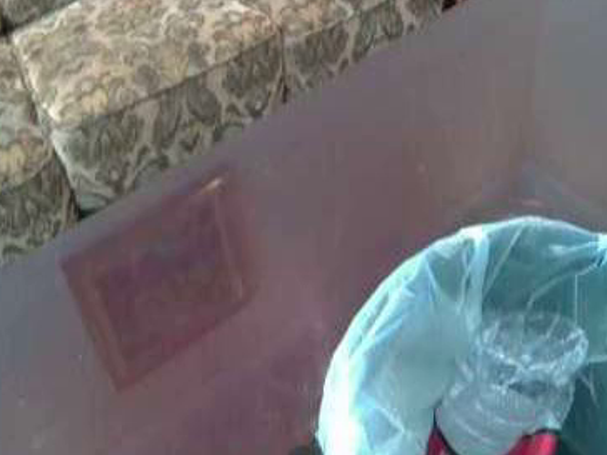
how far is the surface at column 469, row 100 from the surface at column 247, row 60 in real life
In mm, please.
558mm.
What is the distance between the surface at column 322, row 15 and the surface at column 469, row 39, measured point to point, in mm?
427mm.
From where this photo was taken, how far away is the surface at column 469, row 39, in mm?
1065mm.
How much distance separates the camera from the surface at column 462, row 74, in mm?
983mm.
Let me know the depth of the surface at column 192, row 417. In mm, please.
584mm.
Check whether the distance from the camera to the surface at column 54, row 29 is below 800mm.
No.
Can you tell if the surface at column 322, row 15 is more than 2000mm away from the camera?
No.
